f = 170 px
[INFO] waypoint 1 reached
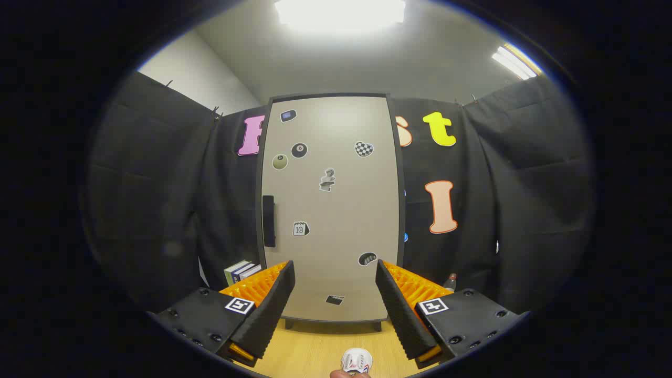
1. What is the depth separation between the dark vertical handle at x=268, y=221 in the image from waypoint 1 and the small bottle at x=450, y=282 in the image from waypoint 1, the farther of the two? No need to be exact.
28 cm.
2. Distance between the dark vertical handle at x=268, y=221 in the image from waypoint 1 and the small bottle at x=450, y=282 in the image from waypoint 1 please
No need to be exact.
95 cm.
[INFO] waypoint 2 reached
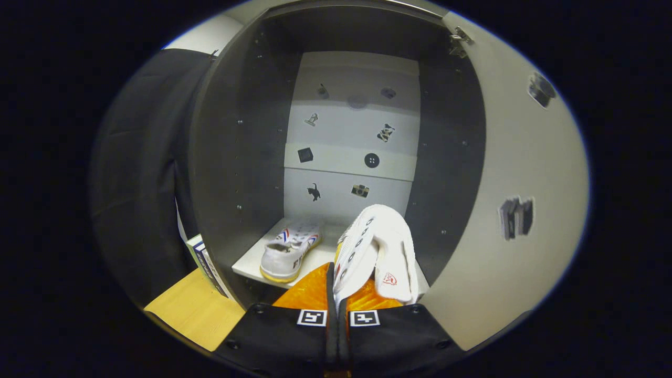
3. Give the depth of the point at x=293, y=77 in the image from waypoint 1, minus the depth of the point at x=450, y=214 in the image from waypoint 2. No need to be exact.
182 cm.
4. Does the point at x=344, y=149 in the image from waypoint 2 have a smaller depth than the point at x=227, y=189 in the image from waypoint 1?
Yes.
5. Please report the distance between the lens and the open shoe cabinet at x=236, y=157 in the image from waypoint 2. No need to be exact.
23 cm.
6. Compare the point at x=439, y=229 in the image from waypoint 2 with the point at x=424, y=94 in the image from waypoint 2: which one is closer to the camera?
The point at x=439, y=229 in the image from waypoint 2.
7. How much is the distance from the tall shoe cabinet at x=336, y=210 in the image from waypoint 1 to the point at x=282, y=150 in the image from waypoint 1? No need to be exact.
23 cm.
